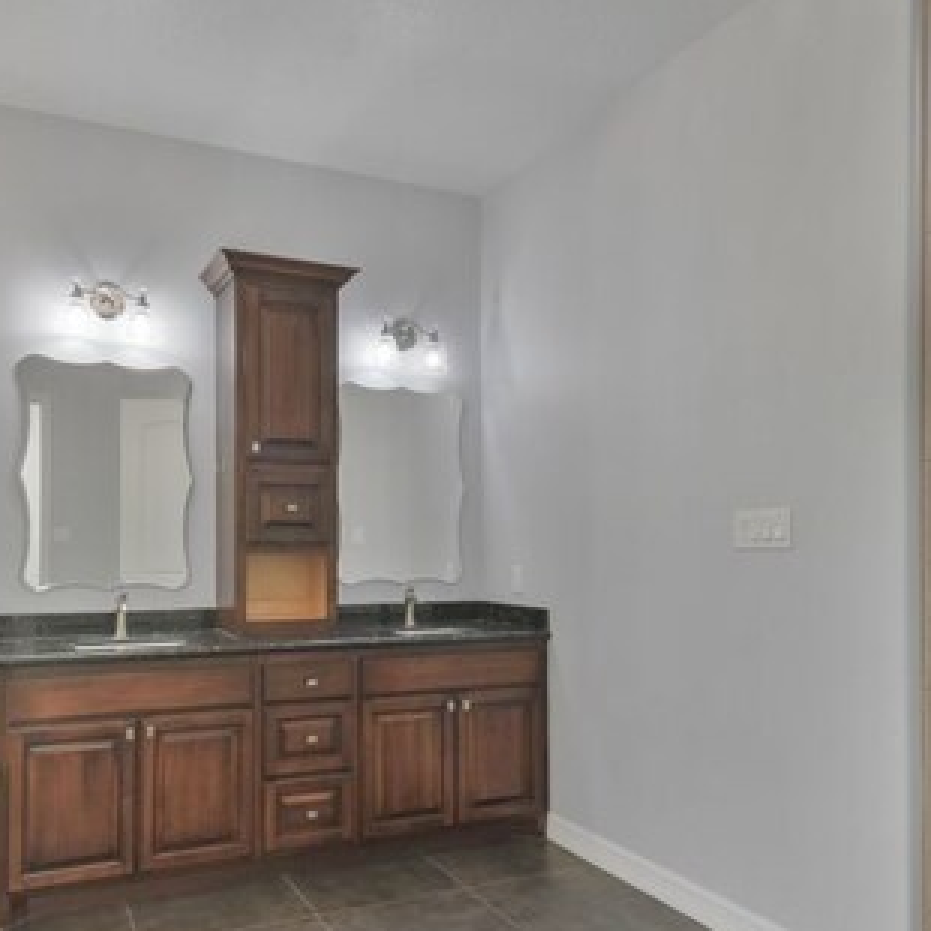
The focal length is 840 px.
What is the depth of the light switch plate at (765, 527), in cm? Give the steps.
Edge pixels: (732, 527), (791, 527)
True span ≈ 18.1 cm
Span in pixels = 791 − 732 = 59 px
Distance from the camera = focal length × true span ÷ span in pixels = 840 × 18.1 ÷ 59 = 257.7 cm
